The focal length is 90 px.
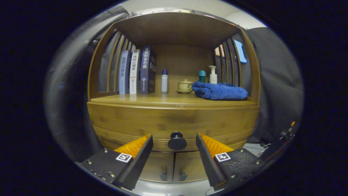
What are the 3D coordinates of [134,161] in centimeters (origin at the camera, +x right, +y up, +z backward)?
(-4.3, -7.1, -6.4)

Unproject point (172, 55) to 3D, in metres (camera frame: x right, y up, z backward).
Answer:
(-0.020, 0.336, -0.507)

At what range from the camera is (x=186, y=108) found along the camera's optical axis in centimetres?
18.0

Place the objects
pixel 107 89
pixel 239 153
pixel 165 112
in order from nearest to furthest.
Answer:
1. pixel 239 153
2. pixel 165 112
3. pixel 107 89

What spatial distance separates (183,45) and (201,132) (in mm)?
601

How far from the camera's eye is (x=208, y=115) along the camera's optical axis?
0.601 feet

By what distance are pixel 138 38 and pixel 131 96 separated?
42.1 cm

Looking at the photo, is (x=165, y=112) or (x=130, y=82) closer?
(x=165, y=112)

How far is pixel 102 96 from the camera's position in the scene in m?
0.242

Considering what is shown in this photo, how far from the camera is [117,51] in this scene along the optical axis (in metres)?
0.277

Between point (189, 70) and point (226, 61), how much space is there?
0.239 metres

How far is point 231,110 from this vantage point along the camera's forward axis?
186 millimetres

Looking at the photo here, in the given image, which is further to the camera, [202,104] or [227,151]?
[202,104]

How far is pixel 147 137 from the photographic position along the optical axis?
0.136 metres

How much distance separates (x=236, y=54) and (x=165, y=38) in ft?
1.310

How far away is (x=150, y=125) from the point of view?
181 millimetres

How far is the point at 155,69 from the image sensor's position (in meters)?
0.519
